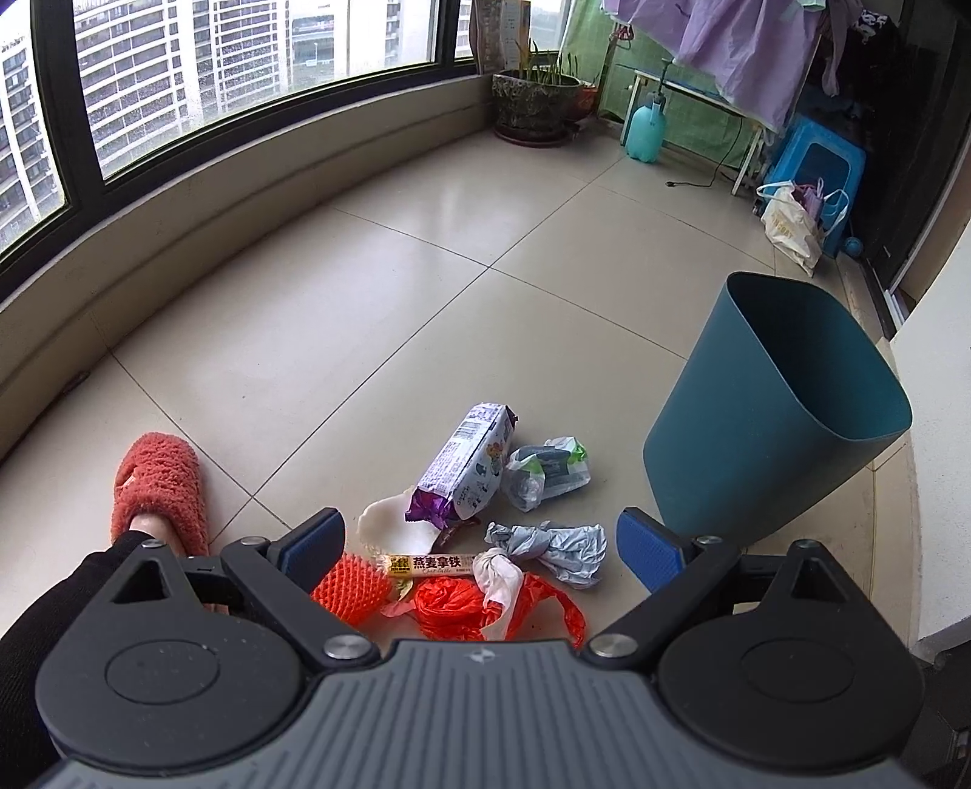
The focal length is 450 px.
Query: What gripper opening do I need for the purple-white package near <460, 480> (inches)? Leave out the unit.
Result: 3.0
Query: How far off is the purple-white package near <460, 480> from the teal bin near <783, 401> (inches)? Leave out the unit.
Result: 12.7
